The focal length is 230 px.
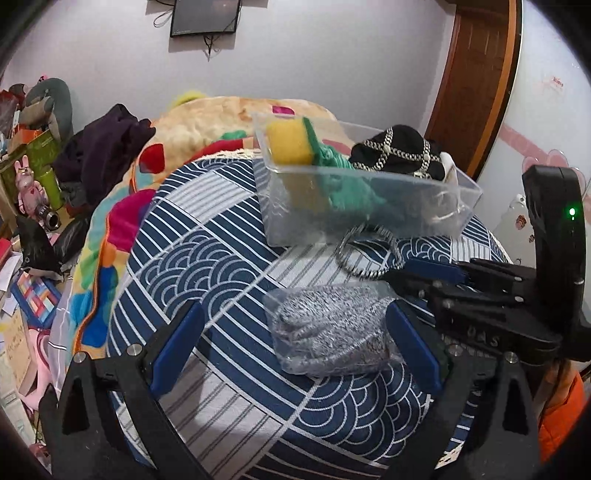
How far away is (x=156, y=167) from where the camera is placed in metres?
0.483

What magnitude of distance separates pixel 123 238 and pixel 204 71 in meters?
1.268

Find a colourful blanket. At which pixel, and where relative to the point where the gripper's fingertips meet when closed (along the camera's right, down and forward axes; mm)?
(207, 125), offset (-260, -368, 439)

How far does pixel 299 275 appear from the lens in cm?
16.8

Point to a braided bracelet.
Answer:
(365, 254)

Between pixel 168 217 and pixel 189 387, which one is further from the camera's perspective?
pixel 168 217

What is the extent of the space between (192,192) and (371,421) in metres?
0.251

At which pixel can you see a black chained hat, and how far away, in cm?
(399, 151), 21.4 cm

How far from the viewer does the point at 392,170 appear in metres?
0.213

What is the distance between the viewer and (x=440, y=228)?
225mm

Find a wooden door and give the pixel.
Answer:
(476, 74)

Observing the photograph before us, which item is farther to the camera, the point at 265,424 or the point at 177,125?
the point at 177,125

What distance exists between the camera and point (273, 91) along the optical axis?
4.251 feet

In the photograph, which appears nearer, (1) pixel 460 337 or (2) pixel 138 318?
(1) pixel 460 337

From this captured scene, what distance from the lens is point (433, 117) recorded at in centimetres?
170.4

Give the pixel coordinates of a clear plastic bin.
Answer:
(369,218)

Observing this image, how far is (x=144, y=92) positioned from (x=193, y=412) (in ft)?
5.233

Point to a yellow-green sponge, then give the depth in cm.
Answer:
(290, 142), 13.3 cm

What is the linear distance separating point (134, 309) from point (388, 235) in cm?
22.3

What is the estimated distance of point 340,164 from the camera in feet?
0.649

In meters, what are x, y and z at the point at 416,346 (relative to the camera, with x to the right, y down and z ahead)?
(0.047, 0.042, 0.073)

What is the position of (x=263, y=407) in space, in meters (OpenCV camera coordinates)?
(-0.017, 0.089, 0.095)

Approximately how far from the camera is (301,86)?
132.8 cm
